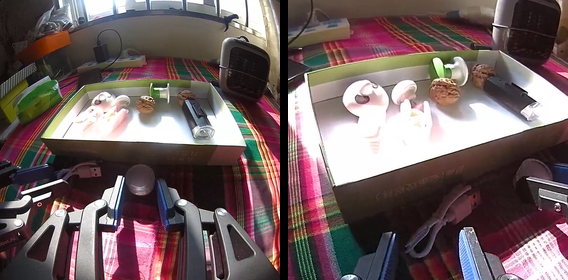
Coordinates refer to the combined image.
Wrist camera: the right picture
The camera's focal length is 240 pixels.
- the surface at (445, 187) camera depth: 15 cm
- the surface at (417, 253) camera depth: 12 cm
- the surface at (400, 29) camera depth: 45 cm
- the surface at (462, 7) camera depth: 58 cm
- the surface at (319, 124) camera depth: 20 cm
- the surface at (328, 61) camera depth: 30 cm
